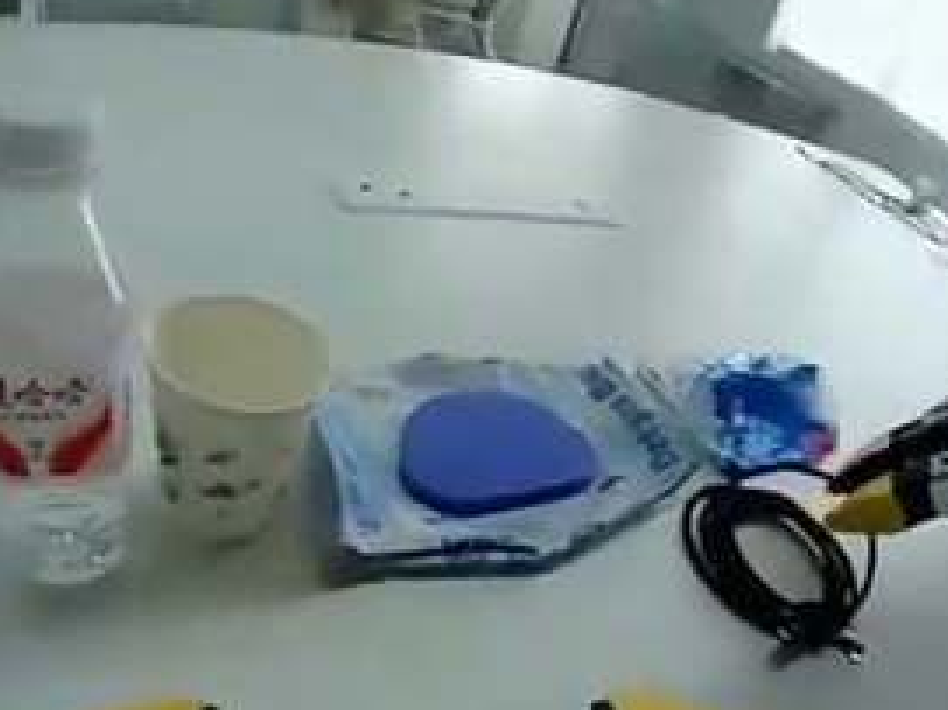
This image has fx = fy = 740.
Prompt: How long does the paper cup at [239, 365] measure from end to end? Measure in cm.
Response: Roughly 9.5cm.

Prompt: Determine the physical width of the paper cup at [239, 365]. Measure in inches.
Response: I'd put it at 2.2in.

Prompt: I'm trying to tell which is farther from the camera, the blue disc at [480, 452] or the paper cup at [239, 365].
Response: The blue disc, I'd say.

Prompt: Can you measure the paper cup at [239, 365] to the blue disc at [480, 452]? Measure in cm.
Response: They're about 13.3cm apart.

